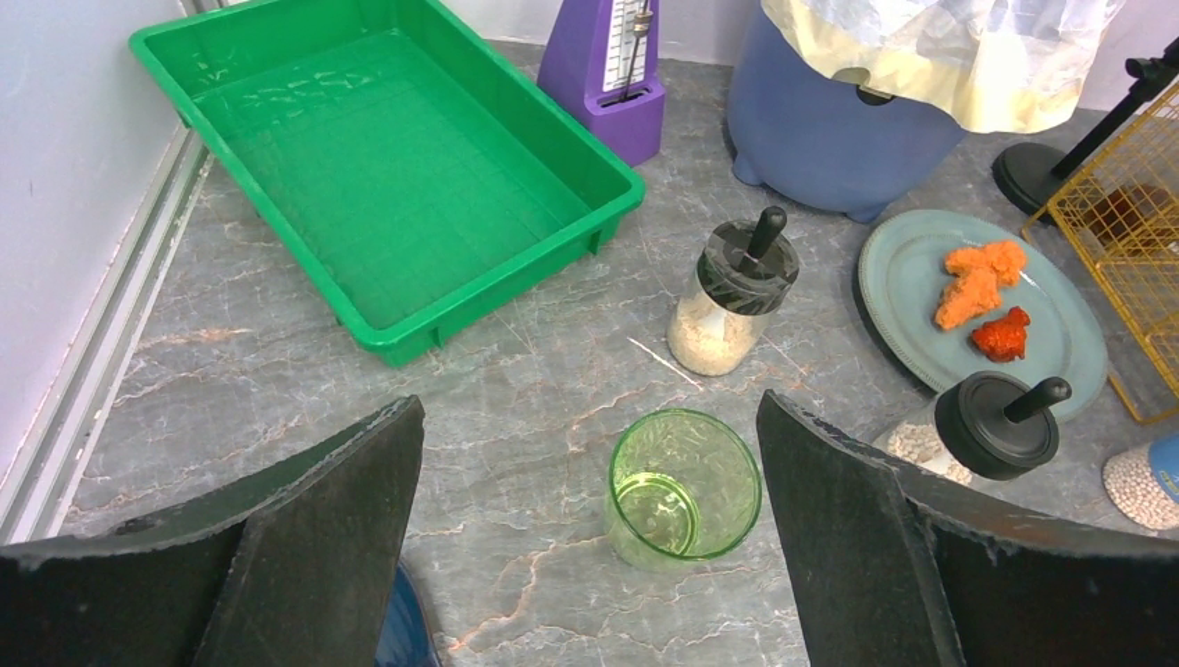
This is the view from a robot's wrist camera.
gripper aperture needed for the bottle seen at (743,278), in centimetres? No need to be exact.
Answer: 6cm
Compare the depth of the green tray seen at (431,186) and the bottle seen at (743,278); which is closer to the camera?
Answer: the bottle
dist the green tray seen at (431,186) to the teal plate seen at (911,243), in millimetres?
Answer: 435mm
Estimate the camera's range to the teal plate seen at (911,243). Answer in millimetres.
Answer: 548mm
